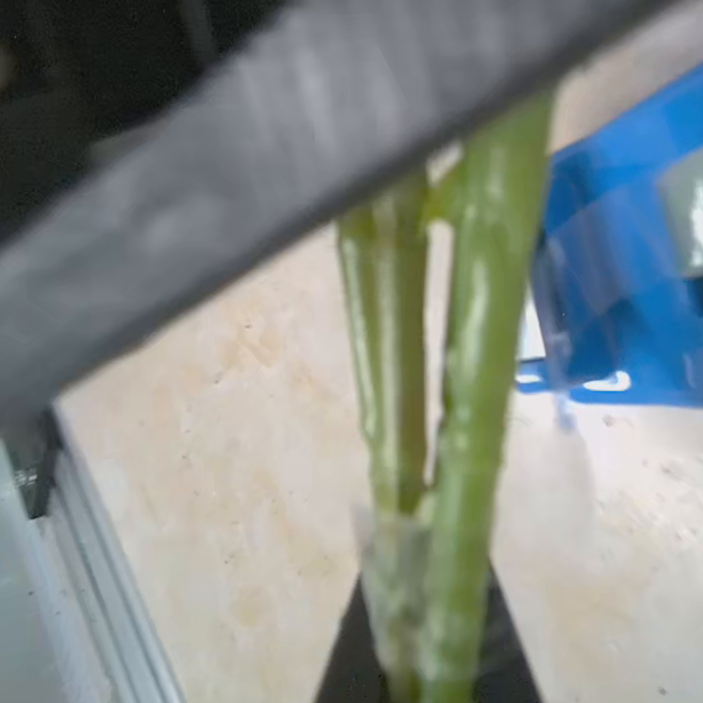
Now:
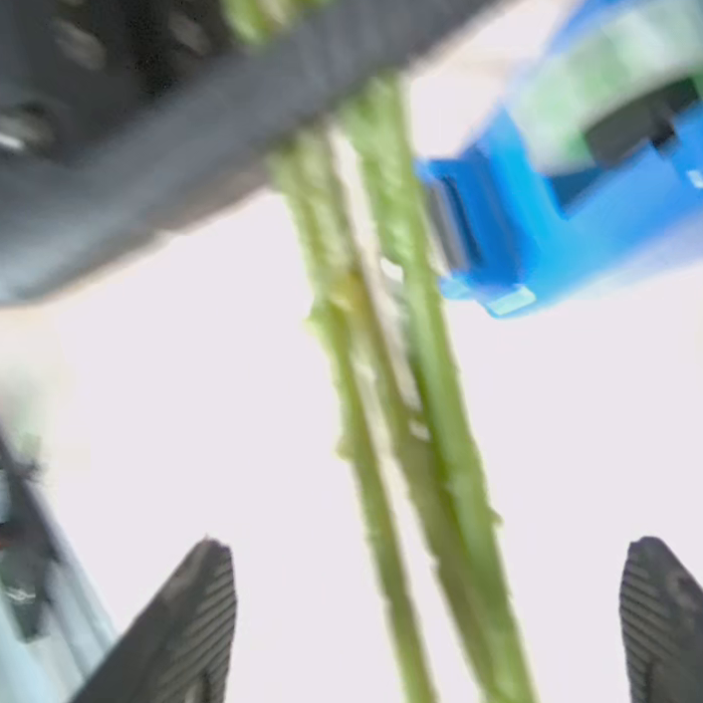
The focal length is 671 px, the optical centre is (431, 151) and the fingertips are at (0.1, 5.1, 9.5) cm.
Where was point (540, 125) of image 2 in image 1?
[684, 215]
